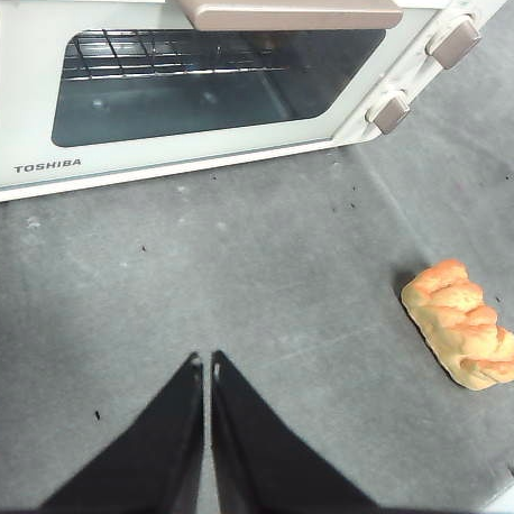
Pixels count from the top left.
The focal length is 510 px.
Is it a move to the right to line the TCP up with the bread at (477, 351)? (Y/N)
Y

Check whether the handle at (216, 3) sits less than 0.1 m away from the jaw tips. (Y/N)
N

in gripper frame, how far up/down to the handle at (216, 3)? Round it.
0.09 m up

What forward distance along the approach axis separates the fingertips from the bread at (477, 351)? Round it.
0.22 m

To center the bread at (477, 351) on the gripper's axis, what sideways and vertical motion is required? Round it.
0.21 m right / 0.14 m down

